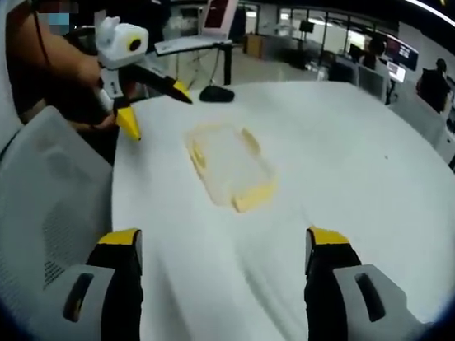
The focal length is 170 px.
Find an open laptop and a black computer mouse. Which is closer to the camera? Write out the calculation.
Open laptop: at (220, 13), depth ~ 54.9 cm
Black computer mouse: at (217, 95), depth ~ 46.8 cm
Depths: 46.8 < 54.9
Closer: black computer mouse
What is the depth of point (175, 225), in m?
0.206
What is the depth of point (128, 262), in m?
0.062
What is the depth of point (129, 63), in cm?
23.6
